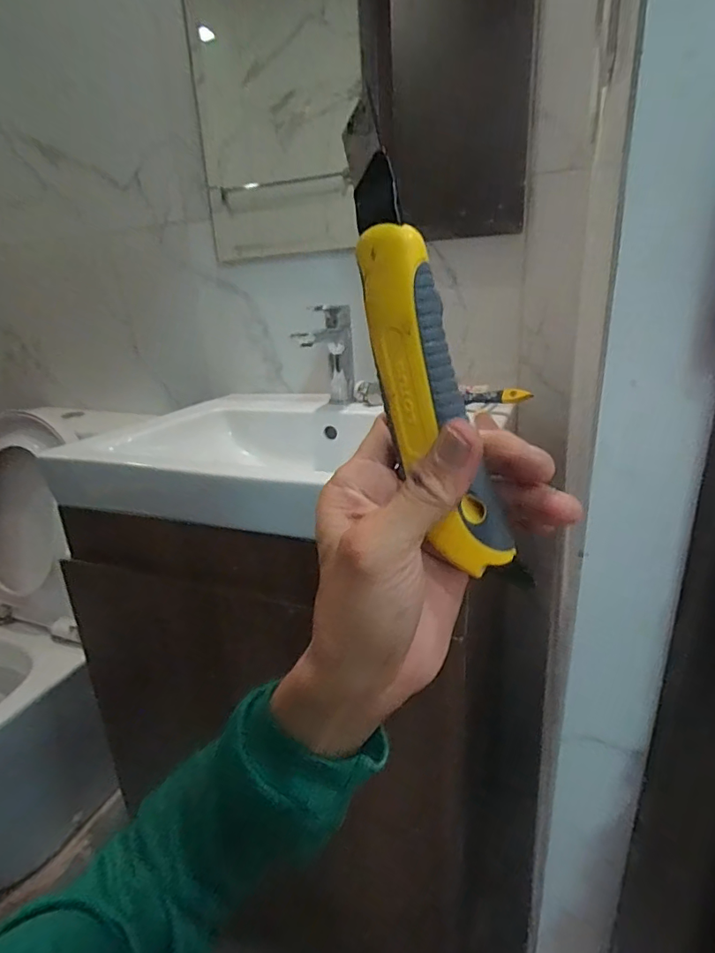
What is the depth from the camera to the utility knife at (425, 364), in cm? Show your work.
Opposite edges: (361, 178), (478, 576)
Physical size parallel to the image plane ~ 16.8 cm
Size in pixels = sqrt((478 - 361)**2 + (576 - 178)**2) = 415 px
Focal length ~ 500 px
Depth = focal length * physical size / size in pixels = 500 * 16.8 / 415 = 20.2 cm
